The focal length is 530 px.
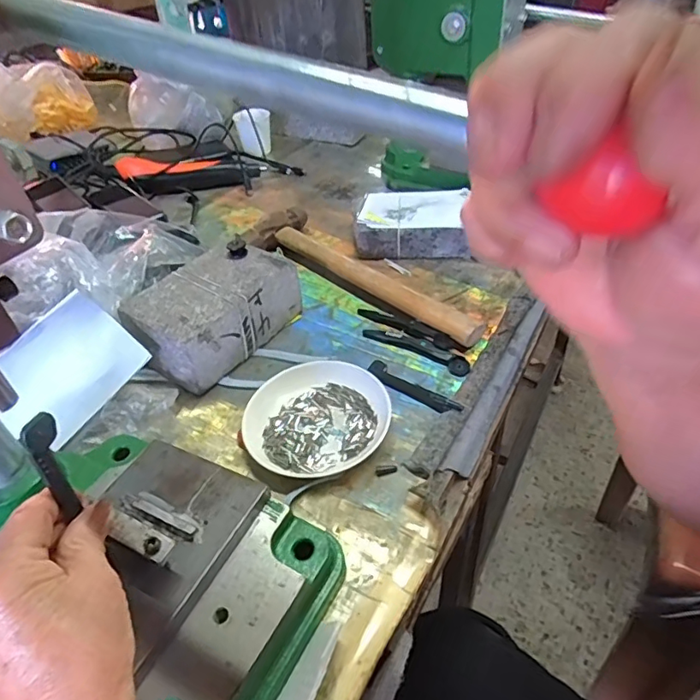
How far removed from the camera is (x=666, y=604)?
484mm

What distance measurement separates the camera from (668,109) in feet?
0.331

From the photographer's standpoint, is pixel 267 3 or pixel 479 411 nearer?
pixel 479 411

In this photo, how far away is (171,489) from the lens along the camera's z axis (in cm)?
34.9

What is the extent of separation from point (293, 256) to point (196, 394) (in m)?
0.226

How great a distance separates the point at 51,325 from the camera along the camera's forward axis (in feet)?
1.395

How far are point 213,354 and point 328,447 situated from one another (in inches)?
5.25

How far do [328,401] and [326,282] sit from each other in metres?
0.179

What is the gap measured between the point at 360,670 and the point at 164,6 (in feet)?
4.356

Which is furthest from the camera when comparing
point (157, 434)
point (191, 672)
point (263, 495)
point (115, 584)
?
point (157, 434)

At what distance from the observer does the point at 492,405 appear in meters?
0.453

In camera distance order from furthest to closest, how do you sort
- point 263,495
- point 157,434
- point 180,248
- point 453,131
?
1. point 180,248
2. point 157,434
3. point 263,495
4. point 453,131

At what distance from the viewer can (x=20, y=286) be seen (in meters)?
0.449

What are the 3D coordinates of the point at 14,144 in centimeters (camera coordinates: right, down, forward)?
(-49.8, -30.5, 78.7)

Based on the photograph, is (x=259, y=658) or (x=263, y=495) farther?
(x=263, y=495)

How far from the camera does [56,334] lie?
16.80 inches

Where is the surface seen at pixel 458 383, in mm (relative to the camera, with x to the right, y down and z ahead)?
(95, 30, 464)

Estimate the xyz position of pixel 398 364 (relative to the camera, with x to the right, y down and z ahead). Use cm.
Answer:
(4.5, 1.4, 49.0)

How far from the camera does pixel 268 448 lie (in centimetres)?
42.4

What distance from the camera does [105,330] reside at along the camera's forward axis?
1.479 feet

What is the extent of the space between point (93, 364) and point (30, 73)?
0.726 m

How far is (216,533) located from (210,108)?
2.363ft

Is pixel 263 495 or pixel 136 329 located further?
pixel 136 329
